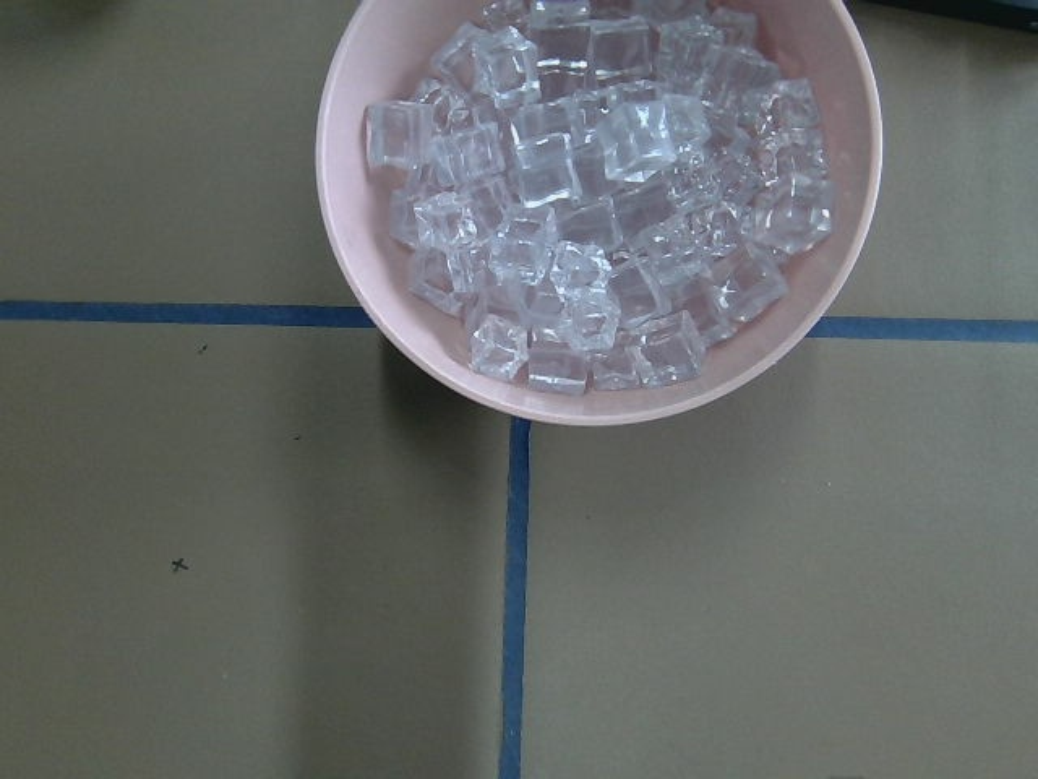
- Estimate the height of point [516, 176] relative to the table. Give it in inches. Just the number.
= 3
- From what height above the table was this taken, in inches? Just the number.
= 14
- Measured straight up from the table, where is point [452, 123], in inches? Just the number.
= 2
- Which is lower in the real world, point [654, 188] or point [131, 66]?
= point [131, 66]
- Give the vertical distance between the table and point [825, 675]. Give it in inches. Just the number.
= 0
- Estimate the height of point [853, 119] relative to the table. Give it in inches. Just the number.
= 3
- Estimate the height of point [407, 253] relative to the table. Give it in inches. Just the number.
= 2
